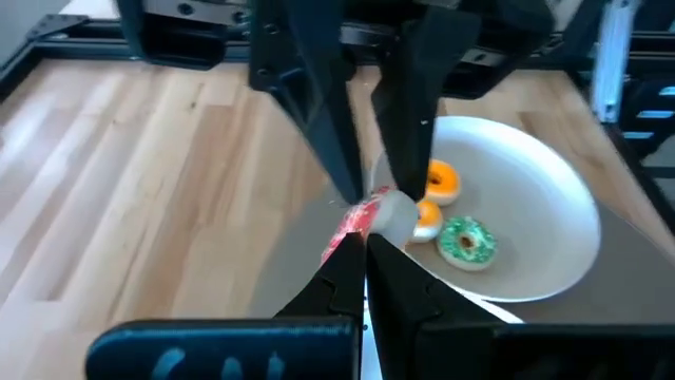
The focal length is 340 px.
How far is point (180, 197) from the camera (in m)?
0.34
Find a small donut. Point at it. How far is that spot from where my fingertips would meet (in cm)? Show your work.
Where the fingertips would meet: at (371, 252), depth: about 11.0 cm
Small donut: at (465, 242), depth: about 28.9 cm
Forward = object depth - fingertip depth = 28.9 - 11.0 = 17.9 cm
Right of the fingertips: about 9.6 cm
Down from the fingertips: about 2.3 cm
Straight-line distance = sqrt(forward^2 + right^2 + down^2) = sqrt(17.9^2 + 9.6^2 + 2.3^2) = 20.4 cm
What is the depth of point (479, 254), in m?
0.28
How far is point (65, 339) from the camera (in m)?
0.26
